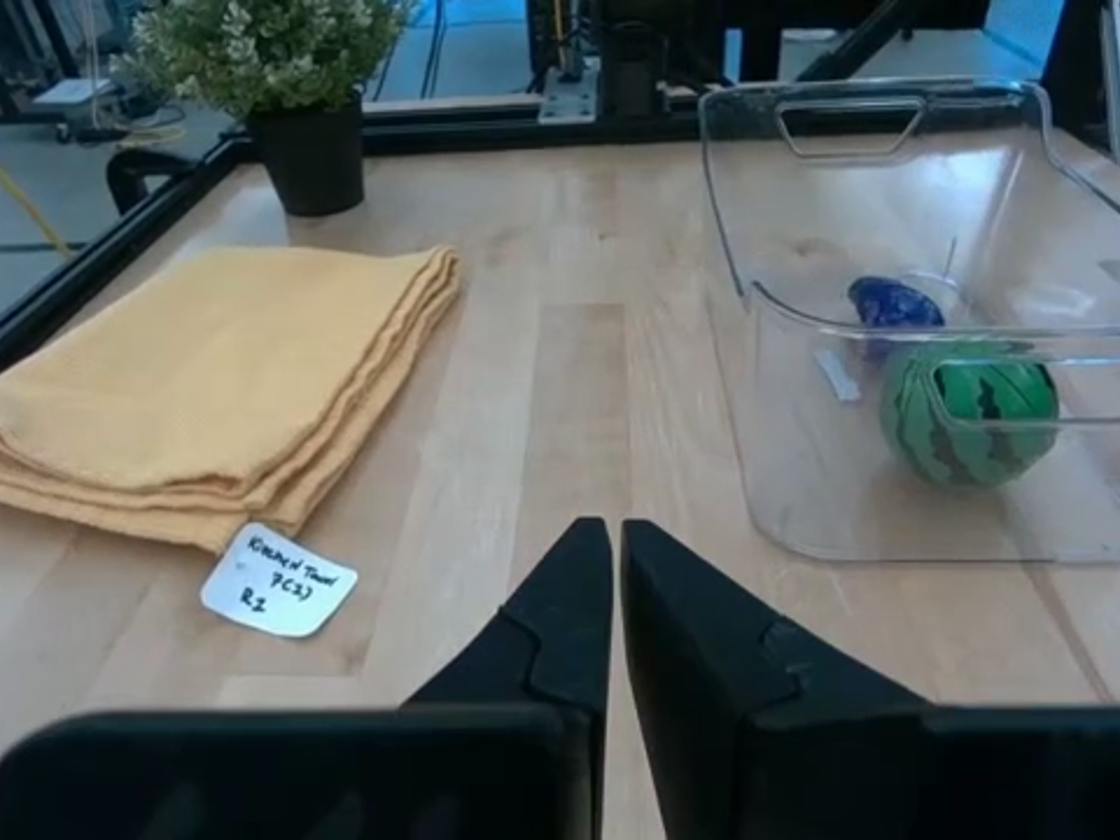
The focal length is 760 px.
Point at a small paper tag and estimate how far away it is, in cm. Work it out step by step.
Position in the image: (276, 586)
Edge pixels: (257, 629), (297, 547)
Apparent size = √((297 - 257)² + (629 - 547)²) = 91 px
True size ≈ 3.4 cm
Distance from the camera = focal length · true size / apparent size = 760 · 3.4 / 91 = 28.4 cm
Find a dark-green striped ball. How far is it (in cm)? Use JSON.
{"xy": [988, 451], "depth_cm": 24.2}
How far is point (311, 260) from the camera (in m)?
0.47
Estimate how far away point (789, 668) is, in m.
0.06
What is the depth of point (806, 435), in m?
0.25
